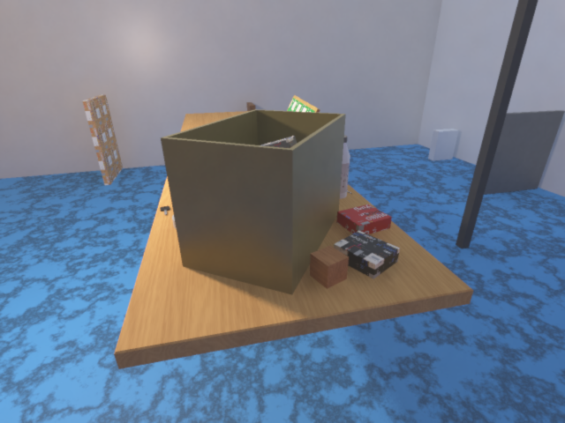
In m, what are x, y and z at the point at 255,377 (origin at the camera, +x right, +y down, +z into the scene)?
(-0.095, 0.587, 1.131)

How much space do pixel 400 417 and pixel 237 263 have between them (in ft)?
2.863

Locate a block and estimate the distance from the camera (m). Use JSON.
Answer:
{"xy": [328, 266], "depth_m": 0.474}

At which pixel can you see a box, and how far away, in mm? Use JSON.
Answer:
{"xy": [368, 253], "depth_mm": 527}

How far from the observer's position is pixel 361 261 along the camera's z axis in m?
0.518

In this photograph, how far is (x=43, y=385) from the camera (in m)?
1.111

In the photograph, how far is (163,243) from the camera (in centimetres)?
61.7

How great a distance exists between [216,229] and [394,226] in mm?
383

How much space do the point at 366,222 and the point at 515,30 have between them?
4.677ft

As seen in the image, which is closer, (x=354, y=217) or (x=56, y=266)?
(x=354, y=217)

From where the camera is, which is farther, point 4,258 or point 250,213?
point 4,258

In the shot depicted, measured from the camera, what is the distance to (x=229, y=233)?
1.568ft

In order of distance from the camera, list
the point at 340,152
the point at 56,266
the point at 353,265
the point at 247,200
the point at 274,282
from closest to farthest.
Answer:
the point at 247,200 < the point at 274,282 < the point at 353,265 < the point at 340,152 < the point at 56,266

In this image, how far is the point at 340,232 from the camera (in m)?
0.651

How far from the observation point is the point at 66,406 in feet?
3.420

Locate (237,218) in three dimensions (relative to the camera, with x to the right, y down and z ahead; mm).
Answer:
(-64, 9, 459)

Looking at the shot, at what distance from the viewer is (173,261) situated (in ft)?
1.846

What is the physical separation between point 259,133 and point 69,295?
4.583 ft

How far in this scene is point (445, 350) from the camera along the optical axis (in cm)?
122.8
